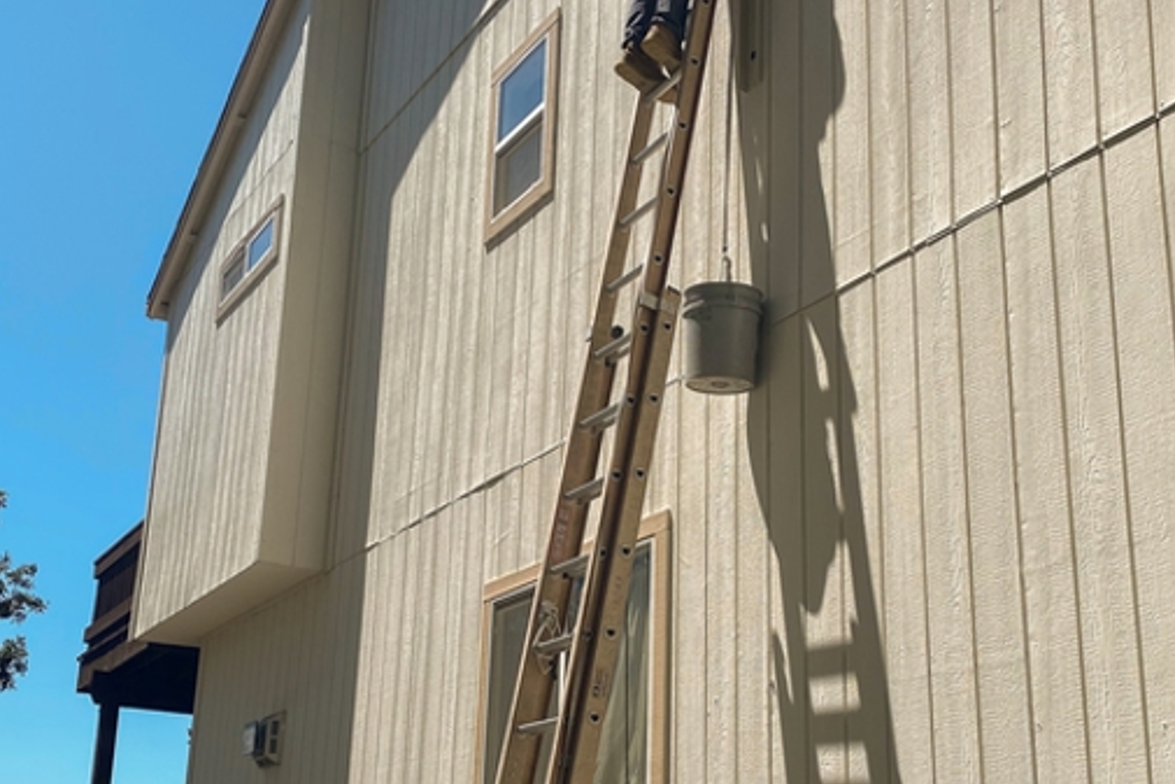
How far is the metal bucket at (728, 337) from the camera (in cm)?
547.3
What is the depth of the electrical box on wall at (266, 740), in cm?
997.7
